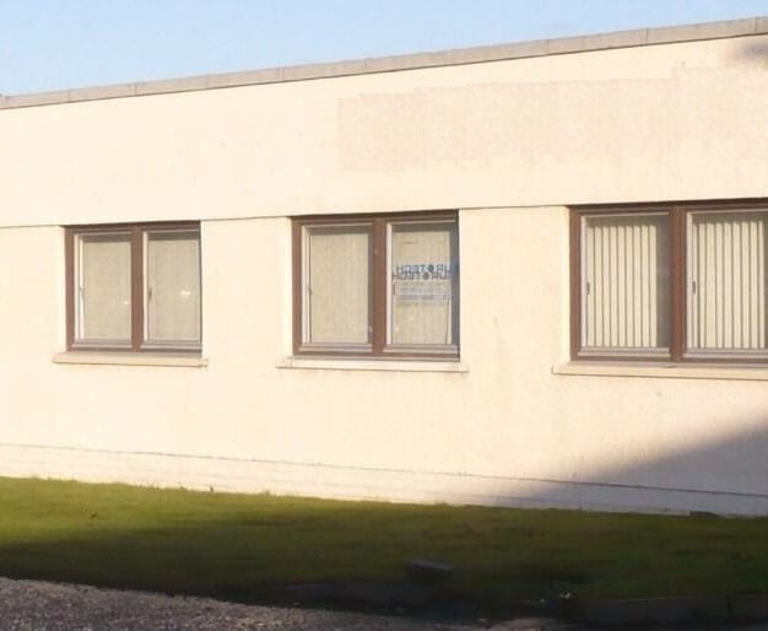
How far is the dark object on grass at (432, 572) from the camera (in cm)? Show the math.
Edges: (405, 570), (451, 575)
Physical size ~ 33.3 cm
Apparent size = sqrt((451 - 405)**2 + (575 - 570)**2) = 46 px
Focal length ~ 1670 px
Distance from the camera = focal length * physical size / apparent size = 1670 * 33.3 / 46 = 1208.9 cm
